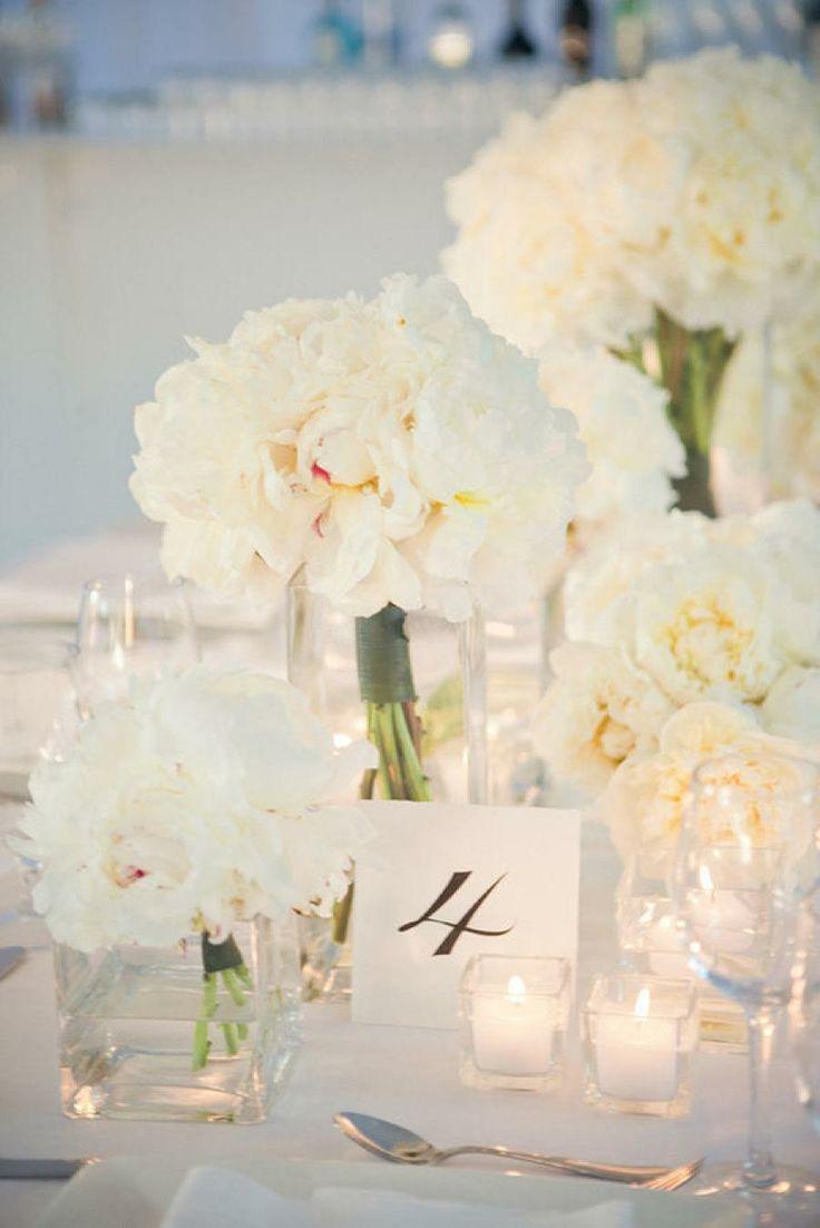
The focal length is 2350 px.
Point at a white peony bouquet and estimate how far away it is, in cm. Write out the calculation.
Position in the image: (363, 474)
Edge pixels: (165, 374), (544, 566)
Apparent size = sqrt((544 - 165)**2 + (566 - 374)**2) = 425 px
Actual size ~ 20.4 cm
Depth = focal length * actual size / apparent size = 2350 * 20.4 / 425 = 112.8 cm
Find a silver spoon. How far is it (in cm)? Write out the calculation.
Position in the image: (426, 1153)
Edge pixels: (341, 1131), (687, 1179)
Apparent size = sqrt((687 - 341)**2 + (1179 - 1131)**2) = 349 px
Actual size ~ 16.0 cm
Depth = focal length * actual size / apparent size = 2350 * 16.0 / 349 = 107.7 cm
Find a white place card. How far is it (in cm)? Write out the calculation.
Position in the image: (456, 900)
Edge pixels: (354, 976), (576, 811)
Apparent size = sqrt((576 - 354)**2 + (976 - 811)**2) = 277 px
Actual size ~ 14.2 cm
Depth = focal length * actual size / apparent size = 2350 * 14.2 / 277 = 120.5 cm
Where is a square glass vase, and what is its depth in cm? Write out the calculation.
Position in the image: (178, 1030)
Edge pixels: (60, 1049), (299, 1007)
Apparent size = sqrt((299 - 60)**2 + (1049 - 1007)**2) = 243 px
Actual size ~ 11.5 cm
Depth = focal length * actual size / apparent size = 2350 * 11.5 / 243 = 111.2 cm
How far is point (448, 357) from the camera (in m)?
1.115
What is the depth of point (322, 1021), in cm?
121.8
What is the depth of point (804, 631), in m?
1.223
